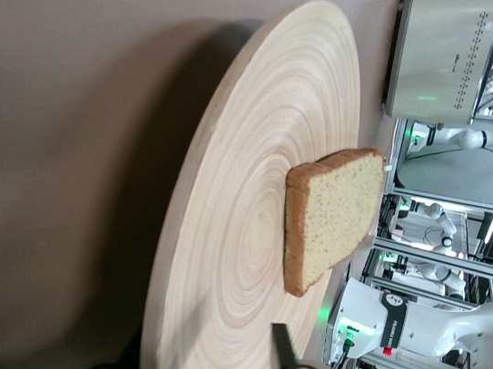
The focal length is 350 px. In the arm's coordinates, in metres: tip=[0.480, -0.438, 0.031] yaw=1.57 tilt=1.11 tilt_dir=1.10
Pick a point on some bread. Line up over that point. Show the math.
Bread: pixel (334, 192)
Where the gripper would land: (199, 333)
Error right in the image ≈ 0.172 m
Error up in the image ≈ 0.002 m
Image right, in the arm's axes = (cos(yaw), sin(yaw)) = (cos(1.57), sin(1.57)) = (0.001, 1.000)
Image up, in the arm's axes = (-sin(yaw), cos(yaw)) = (-1.000, 0.001)
Move = error right × image right + error up × image up = 0.172 × (0.001, 1.000) + 0.002 × (-1.000, 0.001) = (-0.002, 0.172) m
New position = tip + move = (0.480, -0.438) + (-0.002, 0.172) = (0.478, -0.266) m
Length of the move = √((-0.002)² + 0.172²) = 0.172 m
Lined up before the move (within 0.02 m)? 0.172 ≥ 0.02, so no
